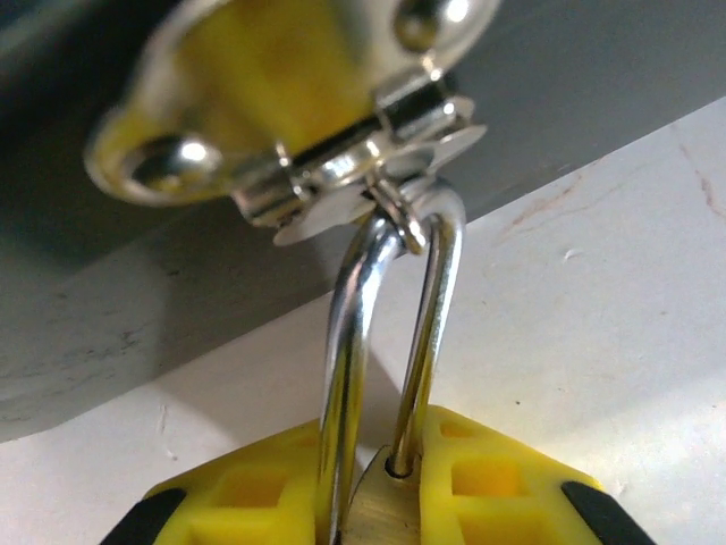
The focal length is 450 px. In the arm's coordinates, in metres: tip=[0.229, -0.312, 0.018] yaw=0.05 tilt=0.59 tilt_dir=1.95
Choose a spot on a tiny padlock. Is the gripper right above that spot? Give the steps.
Tiny padlock: at (383, 516)
Where the gripper would land: (376, 431)
Error right in the image ≈ 0.007 m
Error up in the image ≈ -0.007 m
Image right, in the arm's axes = (cos(yaw), sin(yaw)) = (cos(0.05), sin(0.05)) = (0.999, 0.050)
Image up, in the arm's axes = (-sin(yaw), cos(yaw)) = (-0.050, 0.999)
Move = error right * image right + error up * image up = 0.007 * (0.999, 0.050) + (-0.007) * (-0.050, 0.999) = (0.007, -0.007) m
New position = tip + move = (0.229, -0.312) + (0.007, -0.007) = (0.236, -0.319) m
Length of the move = sqrt(0.007^2 + (-0.007)^2) = 0.010 m
Lined up (within 0.02 m)? 0.010 < 0.02, so yes
